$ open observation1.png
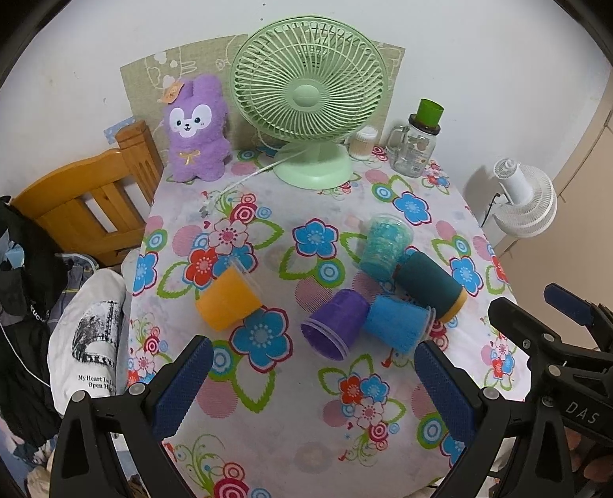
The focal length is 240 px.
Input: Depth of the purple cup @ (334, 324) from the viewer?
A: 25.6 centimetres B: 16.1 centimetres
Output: A
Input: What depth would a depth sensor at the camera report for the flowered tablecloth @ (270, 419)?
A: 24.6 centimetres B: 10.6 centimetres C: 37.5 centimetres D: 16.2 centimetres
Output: A
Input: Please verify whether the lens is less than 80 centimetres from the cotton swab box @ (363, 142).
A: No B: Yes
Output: B
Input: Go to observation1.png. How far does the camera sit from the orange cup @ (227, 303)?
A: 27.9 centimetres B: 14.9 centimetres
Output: A
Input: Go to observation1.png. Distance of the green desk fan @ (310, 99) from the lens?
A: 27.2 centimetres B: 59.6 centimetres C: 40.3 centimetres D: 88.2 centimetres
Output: A
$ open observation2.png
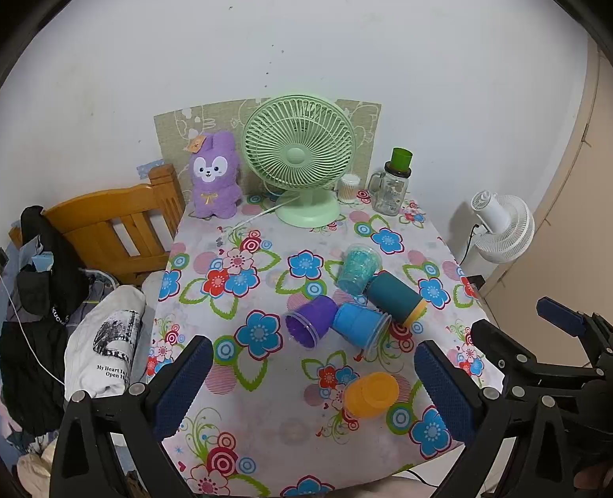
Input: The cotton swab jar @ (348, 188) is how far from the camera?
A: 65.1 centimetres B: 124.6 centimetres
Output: A
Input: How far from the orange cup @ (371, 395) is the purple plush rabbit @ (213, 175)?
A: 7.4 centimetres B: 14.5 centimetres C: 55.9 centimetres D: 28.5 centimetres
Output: C
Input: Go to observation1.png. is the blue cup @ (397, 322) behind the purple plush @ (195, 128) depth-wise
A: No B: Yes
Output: A
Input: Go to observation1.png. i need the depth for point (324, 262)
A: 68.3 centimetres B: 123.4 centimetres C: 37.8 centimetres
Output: C
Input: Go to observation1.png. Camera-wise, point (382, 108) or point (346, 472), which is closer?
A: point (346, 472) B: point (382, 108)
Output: A
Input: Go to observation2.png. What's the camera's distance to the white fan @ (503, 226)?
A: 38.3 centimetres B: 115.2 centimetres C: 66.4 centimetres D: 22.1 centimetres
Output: C
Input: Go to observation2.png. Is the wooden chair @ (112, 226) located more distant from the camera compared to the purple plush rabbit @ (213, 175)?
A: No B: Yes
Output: B
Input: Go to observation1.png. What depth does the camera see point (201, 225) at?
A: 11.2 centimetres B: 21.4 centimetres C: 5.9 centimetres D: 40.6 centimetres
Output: D
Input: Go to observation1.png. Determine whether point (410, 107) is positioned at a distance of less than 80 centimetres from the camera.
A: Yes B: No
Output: A
